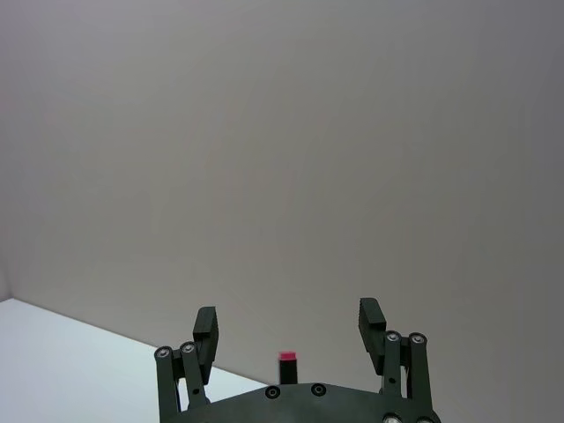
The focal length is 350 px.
- Say the depth of the red cap at (287, 358).
- 25.2 cm
- distance from camera to the spot at pixel (217, 293)?
- 43.6 cm
- Is the spot at pixel (254, 116) more remote from the camera than the spot at pixel (444, 248)?
- Yes
- How far away from the viewer does the spot at pixel (464, 262) sit?
- 28.6 cm
- From where the camera stands, is the spot at pixel (256, 343) or the spot at pixel (91, 244) closer?
- The spot at pixel (256, 343)
- Find the depth of the spot at pixel (157, 48).
- 37.9 cm
- So how far is the red cap at (287, 358) from the spot at pixel (157, 48)?
- 34.4 cm
- Please compute the straight-line distance between the spot at pixel (217, 293) and the spot at pixel (464, 262).
- 28.3 cm
